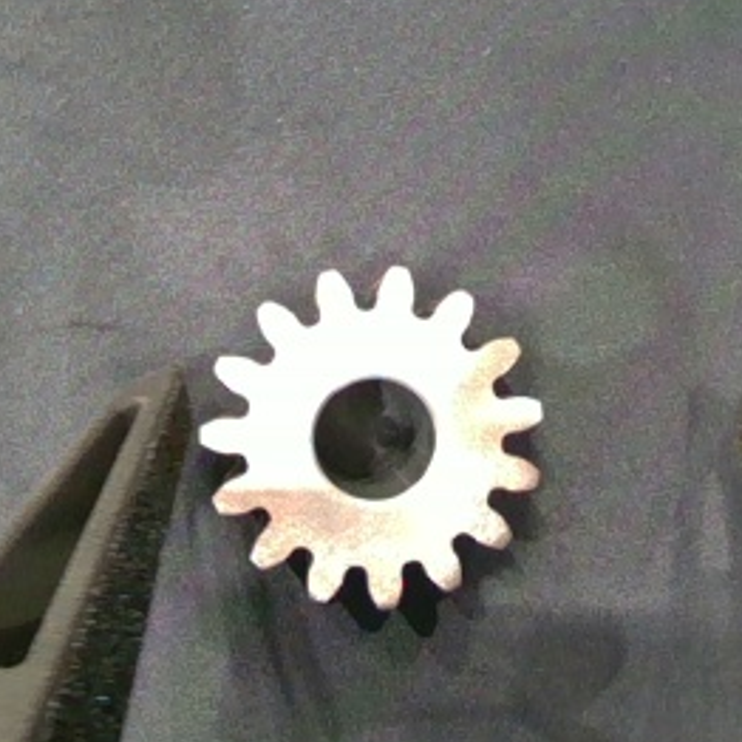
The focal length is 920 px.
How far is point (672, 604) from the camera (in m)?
0.145
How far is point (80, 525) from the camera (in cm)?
9.6
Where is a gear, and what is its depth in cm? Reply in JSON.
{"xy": [375, 514], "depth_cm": 11.3}
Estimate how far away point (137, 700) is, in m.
0.138
